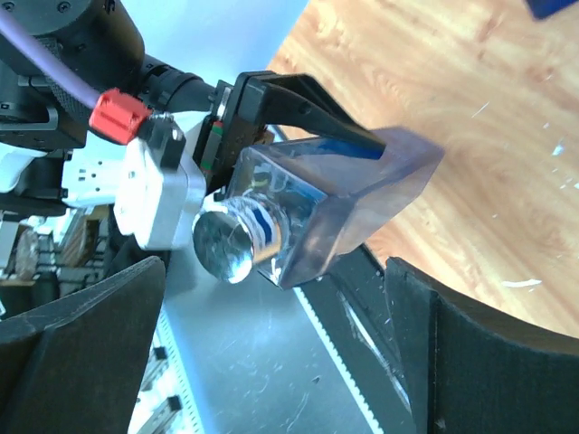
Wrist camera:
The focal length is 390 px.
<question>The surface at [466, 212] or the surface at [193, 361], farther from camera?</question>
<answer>surface at [193, 361]</answer>
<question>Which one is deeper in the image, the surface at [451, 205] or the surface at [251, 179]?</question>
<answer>surface at [451, 205]</answer>
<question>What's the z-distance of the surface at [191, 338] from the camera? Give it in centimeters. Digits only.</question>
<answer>76.8</answer>
